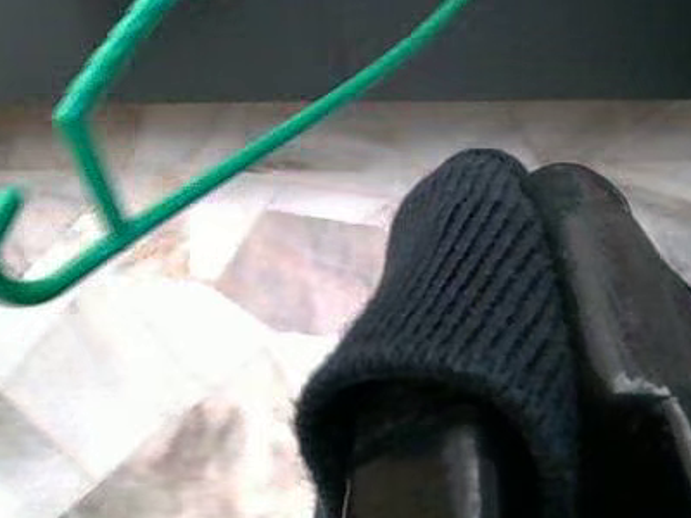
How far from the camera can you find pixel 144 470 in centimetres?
90.2

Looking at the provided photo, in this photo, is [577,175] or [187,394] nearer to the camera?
[577,175]

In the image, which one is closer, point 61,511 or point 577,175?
point 577,175

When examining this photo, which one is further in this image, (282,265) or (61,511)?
(282,265)

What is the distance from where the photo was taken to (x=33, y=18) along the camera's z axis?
102.5 cm

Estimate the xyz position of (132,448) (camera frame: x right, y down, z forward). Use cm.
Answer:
(-26.5, 23.6, 92.6)

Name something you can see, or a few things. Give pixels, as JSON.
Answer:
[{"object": "green hanger", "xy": [258, 42]}]

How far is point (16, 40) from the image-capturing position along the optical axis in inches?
41.44

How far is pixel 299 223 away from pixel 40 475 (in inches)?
20.74

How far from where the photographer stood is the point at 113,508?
2.862 ft

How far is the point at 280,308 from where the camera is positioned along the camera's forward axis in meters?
1.069

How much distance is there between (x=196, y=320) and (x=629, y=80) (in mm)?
742

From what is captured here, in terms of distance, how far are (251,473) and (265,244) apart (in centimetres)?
40.4

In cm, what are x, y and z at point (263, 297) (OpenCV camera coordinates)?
(-12.1, 5.7, 108.6)

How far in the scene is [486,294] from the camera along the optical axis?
64mm

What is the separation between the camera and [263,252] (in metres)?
1.156

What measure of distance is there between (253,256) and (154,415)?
0.995ft

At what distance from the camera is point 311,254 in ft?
3.757
